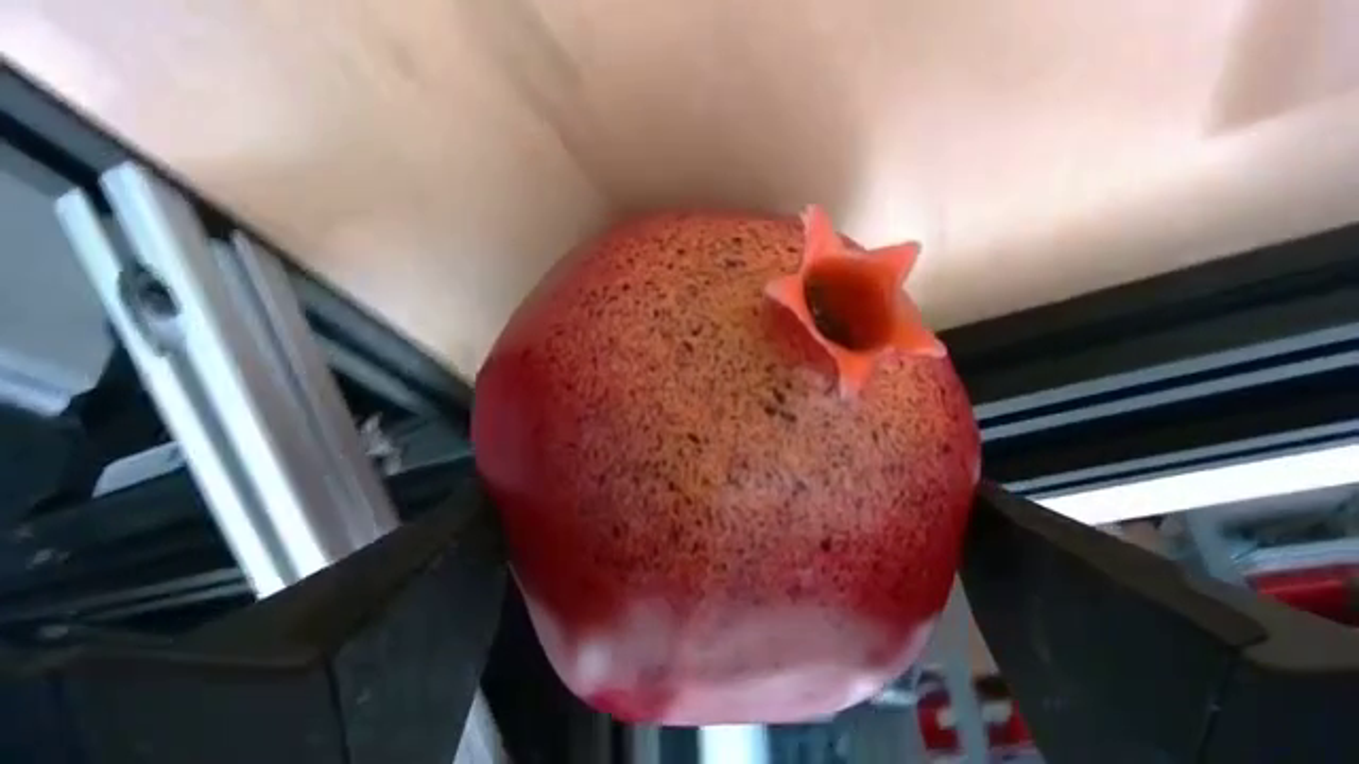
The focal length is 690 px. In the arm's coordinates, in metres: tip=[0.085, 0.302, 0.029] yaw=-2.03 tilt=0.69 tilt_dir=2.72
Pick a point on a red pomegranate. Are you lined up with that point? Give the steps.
Red pomegranate: pixel (723, 444)
Spot straight below the gripper: (741, 502)
Error right in the picture ≈ -0.005 m
Error up in the picture ≈ 0.029 m
Picture right, in the arm's axes = (cos(yaw), sin(yaw)) = (cos(-2.03), sin(-2.03)) = (-0.443, -0.896)
Picture up, in the arm's axes = (-sin(yaw), cos(yaw)) = (0.896, -0.443)
Move = error right * picture right + error up * picture up = -0.005 * (-0.443, -0.896) + 0.029 * (0.896, -0.443) = (0.028, -0.008) m
Goal = tip + move = (0.085, 0.302) + (0.028, -0.008) = (0.113, 0.294) m
Length of the move = sqrt(0.028^2 + (-0.008)^2) = 0.029 m
Lined up (within 0.02 m)? 0.029 >= 0.02, so no
